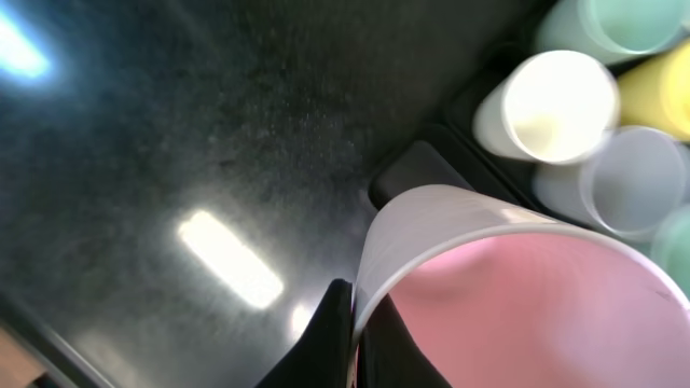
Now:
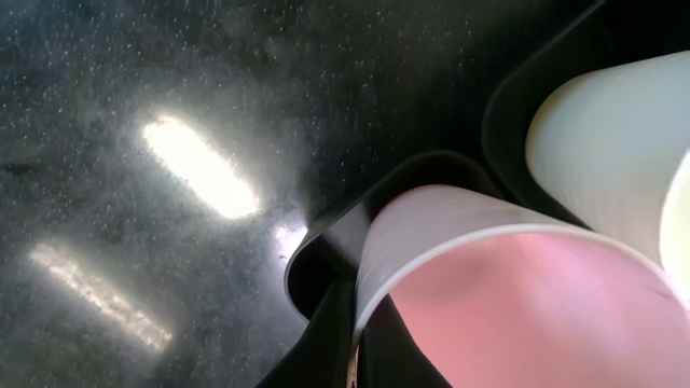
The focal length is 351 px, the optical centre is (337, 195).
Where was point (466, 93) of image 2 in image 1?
[441, 115]
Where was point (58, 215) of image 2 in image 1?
[236, 192]
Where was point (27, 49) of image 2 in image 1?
[232, 111]
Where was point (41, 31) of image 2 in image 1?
[240, 103]
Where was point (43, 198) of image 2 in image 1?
[229, 183]
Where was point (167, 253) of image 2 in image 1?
[291, 211]
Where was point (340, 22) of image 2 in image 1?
[376, 88]
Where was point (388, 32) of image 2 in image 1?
[399, 90]
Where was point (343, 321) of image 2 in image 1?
on the gripper
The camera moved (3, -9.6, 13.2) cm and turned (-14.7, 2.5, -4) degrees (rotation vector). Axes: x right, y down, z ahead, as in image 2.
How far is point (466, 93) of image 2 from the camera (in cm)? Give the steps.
In image 1: (441, 115)
Lens distortion: small
With the camera's turn undone = (441, 115) rotated by (14.7, -2.5, 4) degrees = (443, 22)
Parallax in y = 22 - 93 = -71 px
Pixels from centre = 22 - 195 = -173 px
Depth = (focal length * move down - pixels from centre * move ahead) / parallax = (351 * (-9.6) - (-173) * 13.2) / (-71) = (-3369.6 - (-2283.6)) / (-71) = -1086 / (-71) = 15.3 cm
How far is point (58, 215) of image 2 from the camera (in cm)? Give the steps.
In image 1: (236, 192)
Lens distortion: small
With the camera's turn undone = (236, 192) rotated by (14.7, -2.5, 4) degrees = (219, 91)
Parallax in x = 219 - 58 = 161 px
Pixels from centre = 219 - 337 = -118 px
Depth = (focal length * move right - pixels from centre * move ahead) / parallax = (351 * 3 - (-118) * 13.2) / 161 = (1053 - (-1557.6)) / 161 = 2610.6 / 161 = 16.2 cm
